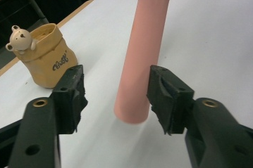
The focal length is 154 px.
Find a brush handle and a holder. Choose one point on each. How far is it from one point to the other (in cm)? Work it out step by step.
Brush handle: pixel (144, 52), depth ≈ 13.0 cm
Holder: pixel (46, 57), depth ≈ 22.6 cm
Difference across the image ≈ 12.1 cm
Depth difference = 22.6 - 13.0 = 9.6 cm
Straight-line distance = sqrt(difference across the image^2 + depth difference^2) = sqrt(12.1^2 + 9.6^2) = 15.4 cm
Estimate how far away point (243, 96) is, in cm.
14.7
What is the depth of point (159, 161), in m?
0.134
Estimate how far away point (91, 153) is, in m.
0.160
